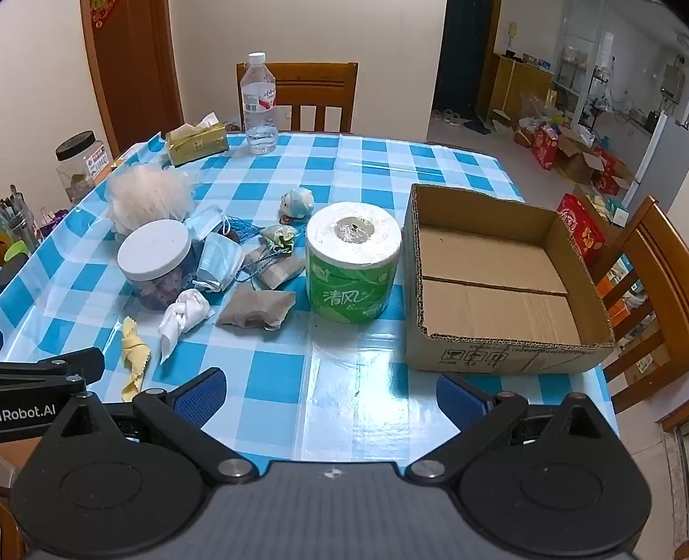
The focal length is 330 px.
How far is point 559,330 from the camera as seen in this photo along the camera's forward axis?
0.363 metres

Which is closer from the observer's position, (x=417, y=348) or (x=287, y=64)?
(x=417, y=348)

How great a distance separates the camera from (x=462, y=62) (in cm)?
310.4

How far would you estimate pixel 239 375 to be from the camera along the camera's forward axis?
320 millimetres

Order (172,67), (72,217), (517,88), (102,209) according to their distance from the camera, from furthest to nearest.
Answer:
(517,88) → (172,67) → (102,209) → (72,217)

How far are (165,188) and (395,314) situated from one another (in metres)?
0.364

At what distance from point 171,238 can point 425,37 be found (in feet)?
6.861

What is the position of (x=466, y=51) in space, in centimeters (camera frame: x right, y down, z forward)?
(146.8, -273.9, 300.1)

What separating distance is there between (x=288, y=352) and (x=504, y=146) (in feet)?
10.942

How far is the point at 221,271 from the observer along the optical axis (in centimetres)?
37.6

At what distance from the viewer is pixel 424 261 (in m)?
0.432

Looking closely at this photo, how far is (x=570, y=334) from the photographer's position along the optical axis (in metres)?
0.358

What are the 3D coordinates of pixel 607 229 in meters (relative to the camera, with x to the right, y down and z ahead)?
(1.425, -0.294, 1.335)

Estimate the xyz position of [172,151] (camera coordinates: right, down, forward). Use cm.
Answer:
(-36.3, -28.1, 59.2)

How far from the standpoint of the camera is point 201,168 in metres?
0.610

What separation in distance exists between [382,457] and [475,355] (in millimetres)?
134

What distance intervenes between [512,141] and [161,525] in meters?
3.805

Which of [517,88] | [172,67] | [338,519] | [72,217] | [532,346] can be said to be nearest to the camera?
[338,519]

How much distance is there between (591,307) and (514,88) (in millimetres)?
3729

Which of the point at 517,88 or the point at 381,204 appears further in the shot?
the point at 517,88

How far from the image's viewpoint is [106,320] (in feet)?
1.144

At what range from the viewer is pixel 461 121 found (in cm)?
311.5

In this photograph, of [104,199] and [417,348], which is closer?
[417,348]
